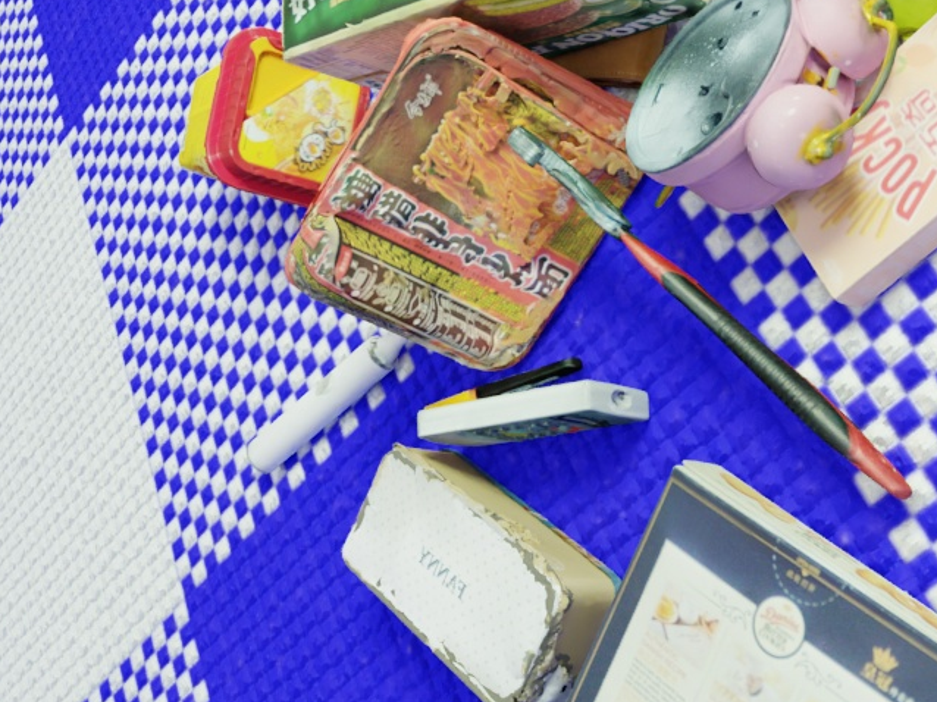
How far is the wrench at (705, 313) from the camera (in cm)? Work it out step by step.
Opposite edges: (514, 129), (908, 496)
Physical size parallel to the image plane ≈ 27.2 cm
Size in the image = √((908 - 514)² + (496 - 129)²) = 538 px
Focal length ≈ 1350 px
Depth = focal length · physical size / size in the image = 1350 · 27.2 / 538 = 68.3 cm
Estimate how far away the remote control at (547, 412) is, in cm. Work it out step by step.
Opposite edges: (416, 432), (647, 395)
Physical size parallel to the image plane ≈ 13.3 cm
Size in the image = √((647 - 416)² + (432 - 395)²) = 234 px
Depth = focal length · physical size / size in the image = 1350 · 13.3 / 234 = 76.7 cm
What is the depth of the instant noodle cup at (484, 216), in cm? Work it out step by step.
Opposite edges: (550, 60), (394, 333)
Physical size parallel to the image plane ≈ 18.4 cm
Size in the image = √((550 - 394)² + (333 - 60)²) = 314 px
Depth = focal length · physical size / size in the image = 1350 · 18.4 / 314 = 79.1 cm
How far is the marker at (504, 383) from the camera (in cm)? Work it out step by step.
Opposite edges: (428, 407), (581, 359)
Physical size parallel to the image plane ≈ 9.6 cm
Size in the image = √((581 - 428)² + (407 - 359)²) = 160 px
Depth = focal length · physical size / size in the image = 1350 · 9.6 / 160 = 81.0 cm
